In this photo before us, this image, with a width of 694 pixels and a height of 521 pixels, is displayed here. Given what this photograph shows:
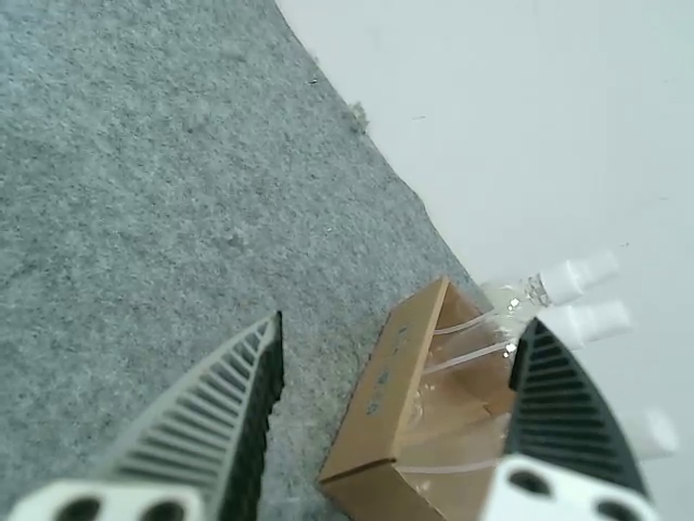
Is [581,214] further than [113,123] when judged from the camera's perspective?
Yes

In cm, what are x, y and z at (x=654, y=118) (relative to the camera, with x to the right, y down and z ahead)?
(23.6, -11.2, 37.9)

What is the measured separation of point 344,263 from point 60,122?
0.537 ft

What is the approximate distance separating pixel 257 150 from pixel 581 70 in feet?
0.905

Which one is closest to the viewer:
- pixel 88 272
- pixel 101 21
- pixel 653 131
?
pixel 88 272

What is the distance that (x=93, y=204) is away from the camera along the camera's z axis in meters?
0.214

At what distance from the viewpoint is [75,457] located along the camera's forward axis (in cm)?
16.5

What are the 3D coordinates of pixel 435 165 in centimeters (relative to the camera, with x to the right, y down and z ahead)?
(8.7, -9.8, 48.9)

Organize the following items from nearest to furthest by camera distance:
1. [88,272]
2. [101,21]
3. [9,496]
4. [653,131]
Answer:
[9,496] < [88,272] < [101,21] < [653,131]

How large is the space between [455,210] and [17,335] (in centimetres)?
39.9

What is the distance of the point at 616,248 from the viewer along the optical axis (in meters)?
0.424

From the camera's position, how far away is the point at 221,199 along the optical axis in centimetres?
26.1

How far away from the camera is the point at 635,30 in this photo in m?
0.367

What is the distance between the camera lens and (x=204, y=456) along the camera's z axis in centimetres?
7.9

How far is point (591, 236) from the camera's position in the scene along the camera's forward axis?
0.432m

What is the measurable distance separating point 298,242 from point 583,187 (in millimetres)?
277

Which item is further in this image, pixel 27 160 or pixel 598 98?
pixel 598 98

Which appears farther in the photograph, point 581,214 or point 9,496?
point 581,214

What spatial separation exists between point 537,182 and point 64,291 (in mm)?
386

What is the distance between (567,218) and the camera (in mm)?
439

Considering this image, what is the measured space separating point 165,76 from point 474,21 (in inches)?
11.06

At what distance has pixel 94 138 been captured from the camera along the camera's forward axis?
9.09 inches

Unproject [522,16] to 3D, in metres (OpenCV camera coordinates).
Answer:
(0.144, -0.204, 0.407)
